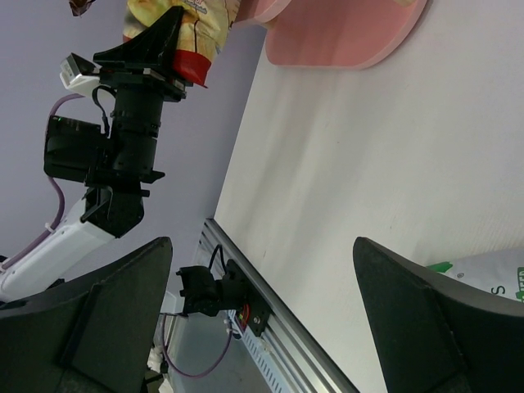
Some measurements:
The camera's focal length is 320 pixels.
measured fingertip distance to the bag at <495, 273> = 20.9 cm.
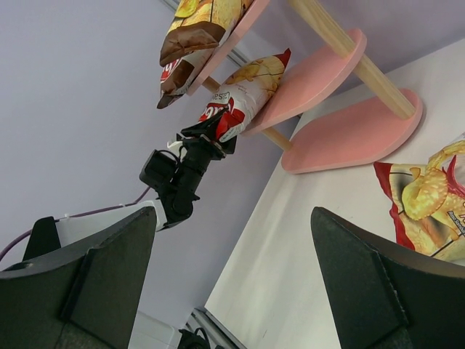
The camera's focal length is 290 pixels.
measured fingertip distance to the brown chips bag at <202, 25> = 36.6 cm.
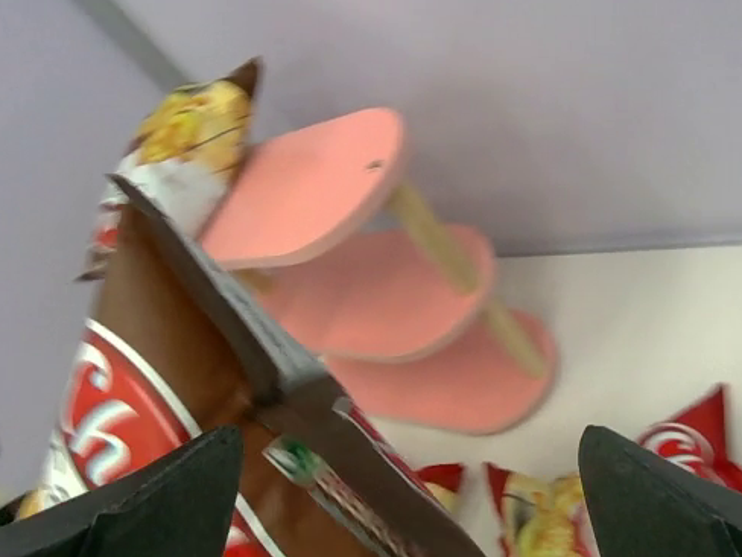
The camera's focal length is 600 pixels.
measured fingertip distance to the brown chips bag at <181, 356> = 8.9 cm.
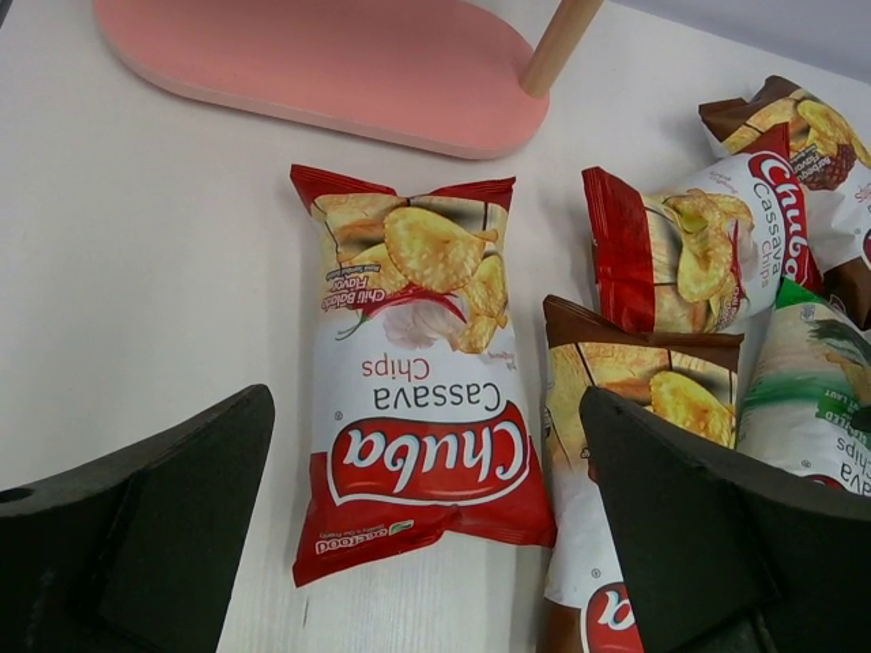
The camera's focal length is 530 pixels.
measured fingertip distance to the wooden post at <551, 41> = 41.7 cm.
